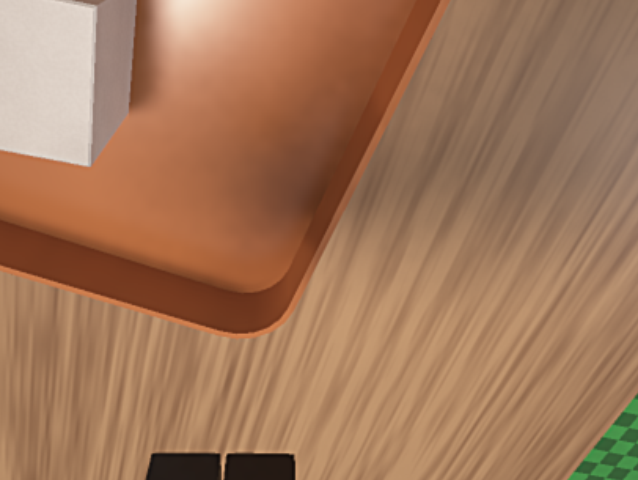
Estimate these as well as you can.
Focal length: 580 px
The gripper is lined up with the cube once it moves 4.6 centimetres to the left and 7.5 centimetres up.
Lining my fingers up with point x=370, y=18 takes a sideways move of 3.7 centimetres to the right.
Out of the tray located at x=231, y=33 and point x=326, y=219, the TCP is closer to point x=326, y=219.
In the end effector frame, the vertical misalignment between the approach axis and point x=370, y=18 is 7.6 centimetres up.
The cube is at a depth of 13.1 centimetres.
